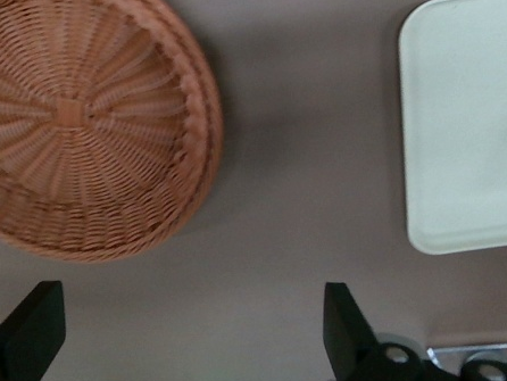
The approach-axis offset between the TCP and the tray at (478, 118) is 268 millimetres.
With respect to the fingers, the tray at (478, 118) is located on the right.
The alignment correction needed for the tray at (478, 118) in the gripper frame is 252 millimetres right and 36 millimetres up.
